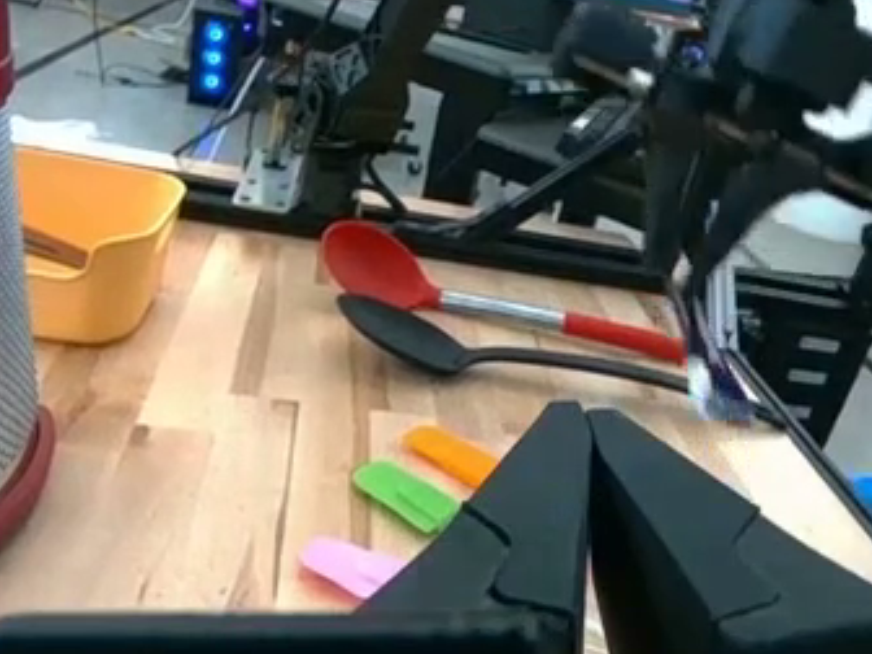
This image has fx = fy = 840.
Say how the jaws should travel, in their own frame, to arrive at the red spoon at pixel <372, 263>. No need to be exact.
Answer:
Left: 10 cm, down: 11 cm and forward: 42 cm.
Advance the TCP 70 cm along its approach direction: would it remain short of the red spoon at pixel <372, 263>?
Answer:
No.
